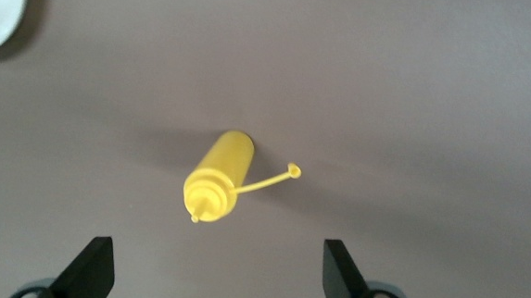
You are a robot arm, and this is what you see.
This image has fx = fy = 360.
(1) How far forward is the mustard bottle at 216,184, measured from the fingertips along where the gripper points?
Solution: 13.6 cm
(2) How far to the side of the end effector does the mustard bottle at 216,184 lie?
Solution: 1.2 cm to the left
